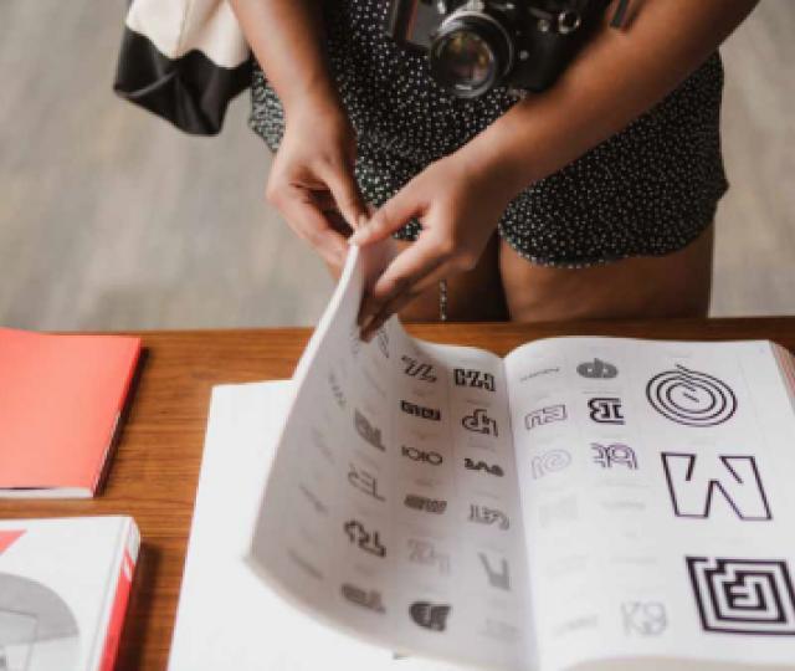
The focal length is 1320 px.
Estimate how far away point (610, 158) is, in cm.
116.6
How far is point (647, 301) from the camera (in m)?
1.25
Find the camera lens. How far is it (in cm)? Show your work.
Position in the image: (470, 54)
Opposite edges: (452, 93), (487, 14)
Apparent span = √((487 − 452)² + (93 − 14)²) = 86 px
Actual span ≈ 6.2 cm
Distance = focal length × actual span ÷ apparent span = 1320 × 6.2 ÷ 86 = 95.2 cm
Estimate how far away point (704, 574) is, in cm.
90.5
